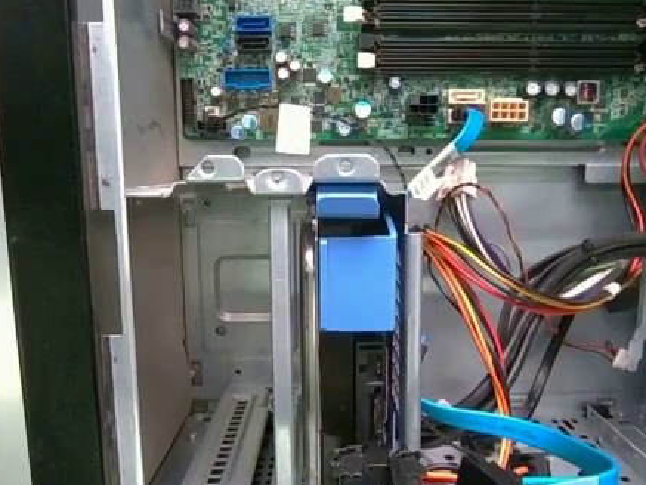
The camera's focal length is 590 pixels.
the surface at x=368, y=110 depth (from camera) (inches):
11
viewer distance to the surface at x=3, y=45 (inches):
5
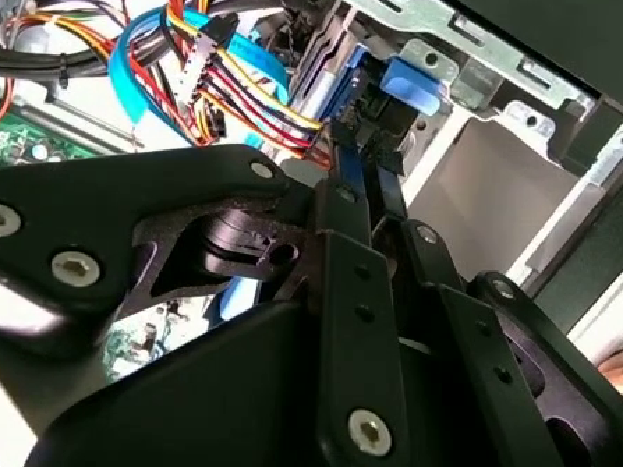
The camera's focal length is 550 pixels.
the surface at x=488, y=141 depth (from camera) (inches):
11
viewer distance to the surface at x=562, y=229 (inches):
7
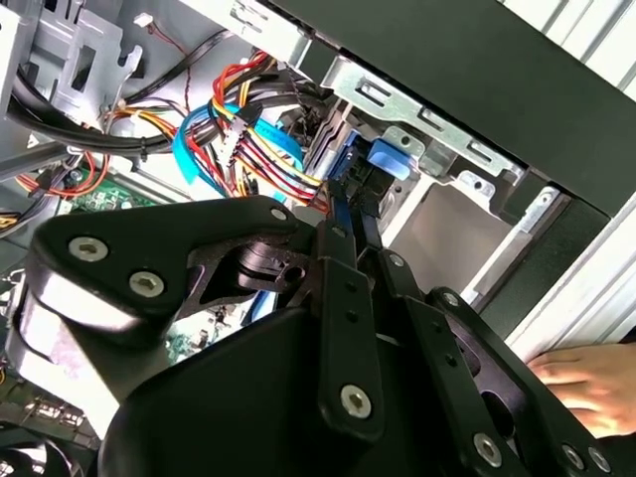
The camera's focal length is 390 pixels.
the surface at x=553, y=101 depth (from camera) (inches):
5
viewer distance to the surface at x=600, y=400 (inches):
14
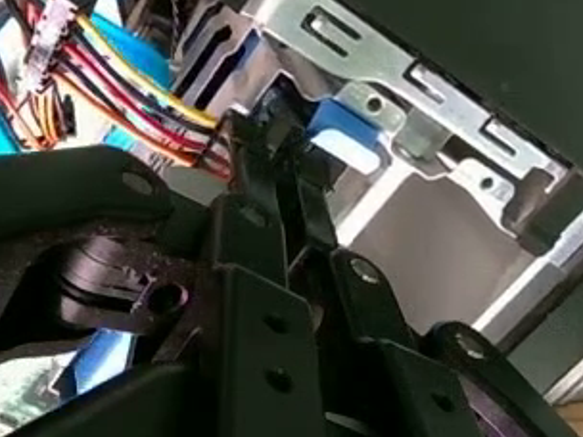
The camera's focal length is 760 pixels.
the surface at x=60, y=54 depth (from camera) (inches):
6
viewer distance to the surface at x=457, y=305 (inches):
8
